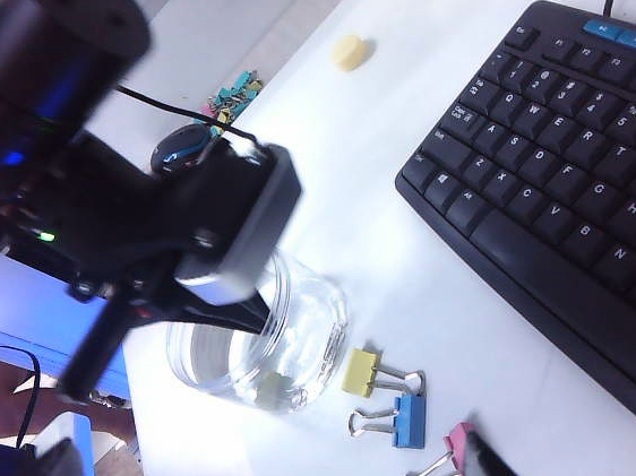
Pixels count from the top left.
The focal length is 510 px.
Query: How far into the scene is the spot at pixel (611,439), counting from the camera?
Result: About 21.6 cm.
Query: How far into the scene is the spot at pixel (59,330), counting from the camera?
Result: About 84.7 cm.
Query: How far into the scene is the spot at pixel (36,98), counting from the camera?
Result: About 19.5 cm.
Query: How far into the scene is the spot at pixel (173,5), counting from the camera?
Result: About 67.1 cm.
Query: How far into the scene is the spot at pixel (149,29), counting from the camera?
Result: About 22.0 cm.
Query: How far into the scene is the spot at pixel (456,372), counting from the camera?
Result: About 27.2 cm.
